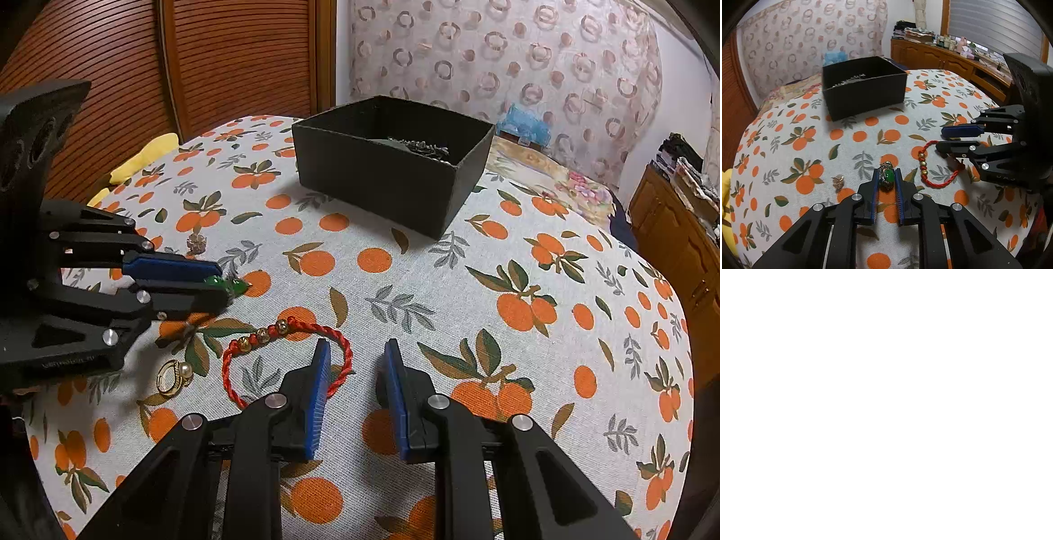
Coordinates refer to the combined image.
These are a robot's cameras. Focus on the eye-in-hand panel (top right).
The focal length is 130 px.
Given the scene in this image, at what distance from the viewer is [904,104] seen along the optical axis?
0.216 meters

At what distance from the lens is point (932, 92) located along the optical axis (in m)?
0.252

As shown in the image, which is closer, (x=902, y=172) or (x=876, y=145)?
(x=902, y=172)

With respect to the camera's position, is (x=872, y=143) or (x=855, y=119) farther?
(x=855, y=119)

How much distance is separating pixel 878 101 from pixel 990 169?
0.577ft

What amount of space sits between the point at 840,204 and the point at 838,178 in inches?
2.53

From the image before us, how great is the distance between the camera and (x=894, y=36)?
1.640 metres

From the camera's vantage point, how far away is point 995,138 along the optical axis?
17.6 cm

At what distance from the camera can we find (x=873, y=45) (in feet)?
5.312

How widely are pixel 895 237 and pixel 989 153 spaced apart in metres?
0.119

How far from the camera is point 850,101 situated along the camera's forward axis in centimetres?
17.1

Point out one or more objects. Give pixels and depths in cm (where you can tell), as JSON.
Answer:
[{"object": "green ring", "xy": [887, 178]}, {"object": "black box", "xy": [864, 97], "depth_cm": 17.6}, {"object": "tablecloth", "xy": [866, 149], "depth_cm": 15.5}]

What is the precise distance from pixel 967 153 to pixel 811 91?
0.321m

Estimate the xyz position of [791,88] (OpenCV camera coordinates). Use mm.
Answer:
(-931, -507, 895)

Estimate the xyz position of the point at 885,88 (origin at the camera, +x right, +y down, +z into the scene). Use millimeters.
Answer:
(-3, -78, 179)

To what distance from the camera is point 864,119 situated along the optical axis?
18.8 centimetres

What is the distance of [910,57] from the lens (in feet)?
5.116

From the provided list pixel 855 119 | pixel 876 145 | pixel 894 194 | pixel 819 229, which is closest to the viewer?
pixel 819 229
